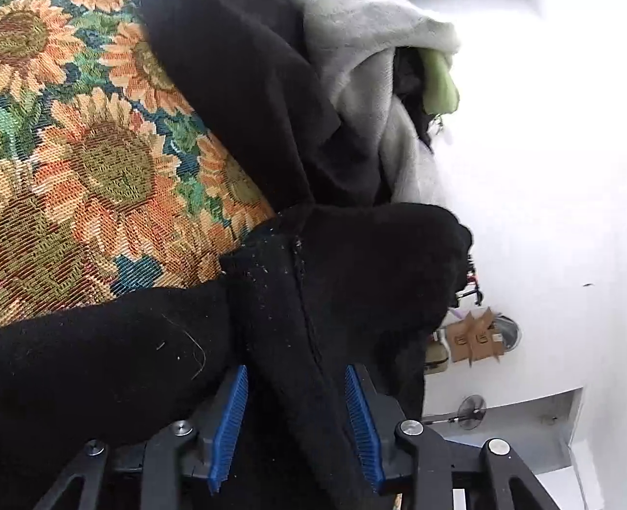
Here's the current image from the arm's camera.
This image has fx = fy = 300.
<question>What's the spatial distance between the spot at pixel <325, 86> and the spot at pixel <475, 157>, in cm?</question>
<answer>244.6 cm.</answer>
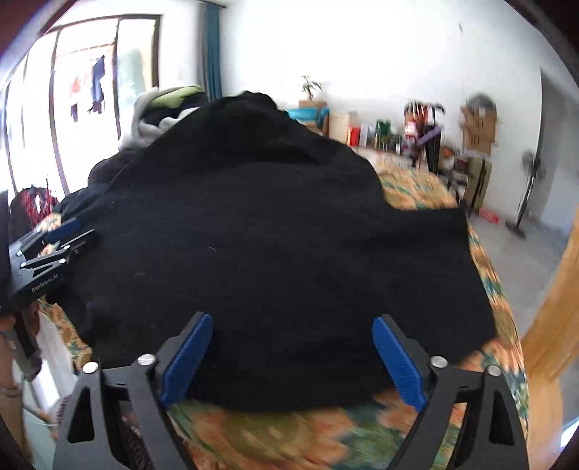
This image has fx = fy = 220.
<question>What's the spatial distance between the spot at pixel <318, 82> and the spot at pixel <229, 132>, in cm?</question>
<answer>244.3 cm.</answer>
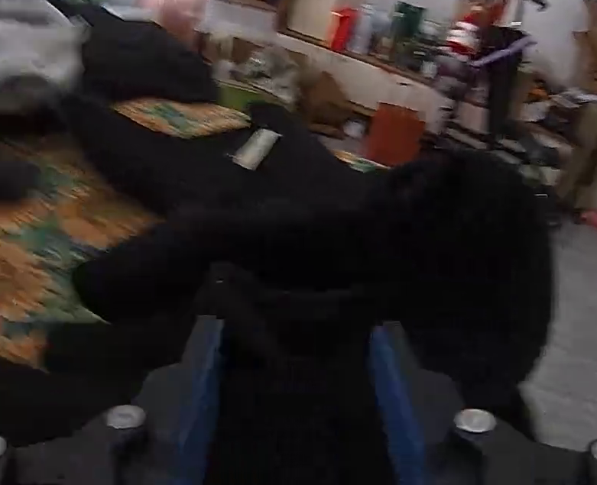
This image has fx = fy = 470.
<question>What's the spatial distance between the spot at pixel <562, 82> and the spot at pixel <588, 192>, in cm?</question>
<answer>63.2 cm.</answer>
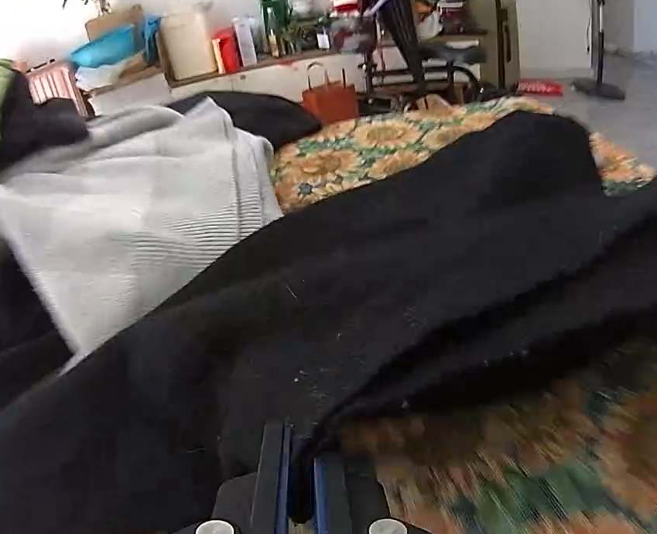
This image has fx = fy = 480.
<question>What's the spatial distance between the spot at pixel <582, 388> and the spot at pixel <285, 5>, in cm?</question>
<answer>242.3 cm.</answer>
